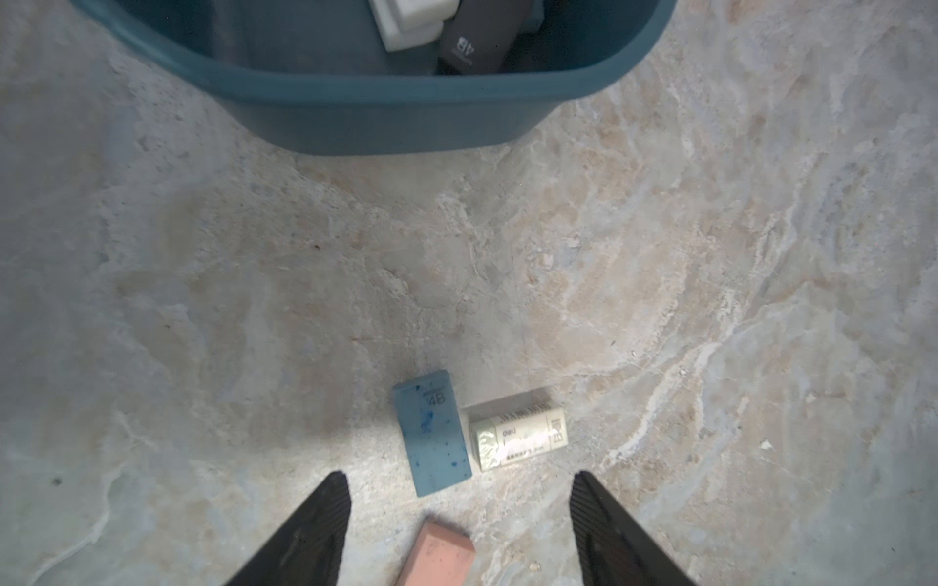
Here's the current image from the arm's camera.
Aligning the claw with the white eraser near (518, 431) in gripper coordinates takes 2.5 cm right and 2.7 cm down.
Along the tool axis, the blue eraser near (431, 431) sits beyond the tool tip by 3.7 cm.
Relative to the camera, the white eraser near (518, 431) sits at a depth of 14.5 cm.
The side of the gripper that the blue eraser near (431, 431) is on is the left.
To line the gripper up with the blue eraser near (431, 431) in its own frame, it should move 1.3 cm left and 2.1 cm down.
